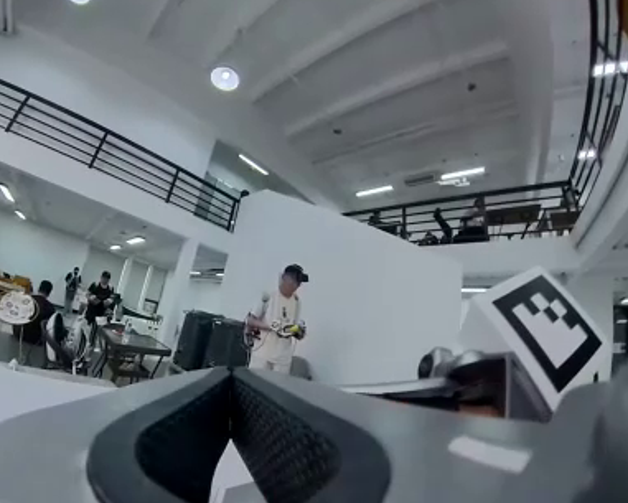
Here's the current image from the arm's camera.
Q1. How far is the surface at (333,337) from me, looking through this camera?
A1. 2.89 metres.

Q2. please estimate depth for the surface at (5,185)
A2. 2.05 metres.

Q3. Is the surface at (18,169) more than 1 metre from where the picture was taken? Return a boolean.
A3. True

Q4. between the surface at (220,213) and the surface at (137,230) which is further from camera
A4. The surface at (220,213).

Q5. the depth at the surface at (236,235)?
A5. 4.35 metres.

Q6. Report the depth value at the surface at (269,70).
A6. 4.23 metres.

